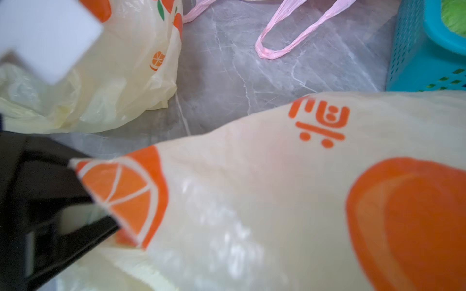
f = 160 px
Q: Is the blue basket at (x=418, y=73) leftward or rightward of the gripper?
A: Right.
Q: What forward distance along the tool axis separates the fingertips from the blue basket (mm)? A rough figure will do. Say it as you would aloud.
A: One hundred thirty-six millimetres.
